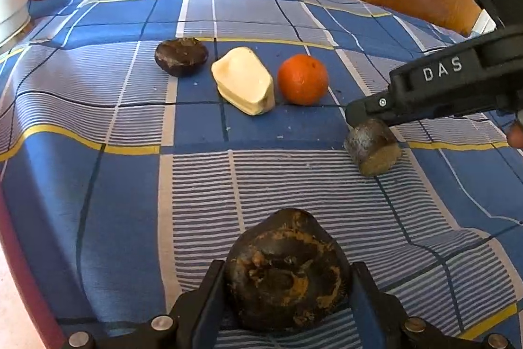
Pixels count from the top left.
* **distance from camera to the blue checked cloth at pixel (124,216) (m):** 0.126
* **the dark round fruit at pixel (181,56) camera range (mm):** 200
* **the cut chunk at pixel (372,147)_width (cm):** 3.0
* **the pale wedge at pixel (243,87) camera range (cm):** 18.4
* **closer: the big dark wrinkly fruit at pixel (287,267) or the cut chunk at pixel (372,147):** big dark wrinkly fruit
